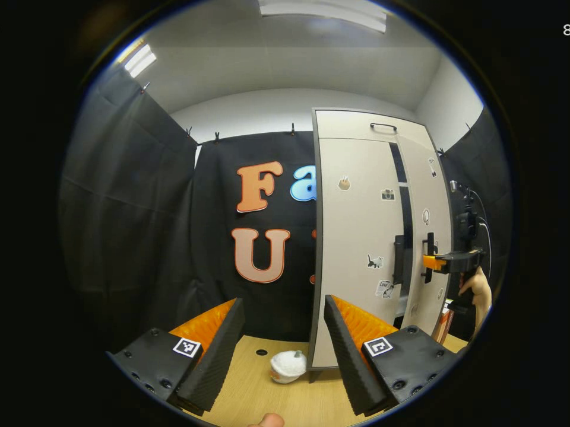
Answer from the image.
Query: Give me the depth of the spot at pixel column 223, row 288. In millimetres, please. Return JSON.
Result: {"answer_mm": 1079}
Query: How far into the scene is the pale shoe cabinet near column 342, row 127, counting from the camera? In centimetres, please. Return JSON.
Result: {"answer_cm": 57.2}
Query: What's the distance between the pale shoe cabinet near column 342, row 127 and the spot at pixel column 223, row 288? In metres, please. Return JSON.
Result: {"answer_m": 1.176}
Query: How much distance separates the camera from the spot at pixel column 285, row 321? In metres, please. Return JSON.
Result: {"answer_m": 0.922}
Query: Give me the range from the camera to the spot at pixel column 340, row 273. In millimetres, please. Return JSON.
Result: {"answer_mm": 469}
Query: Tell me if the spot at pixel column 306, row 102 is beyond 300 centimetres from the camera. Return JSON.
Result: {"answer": false}
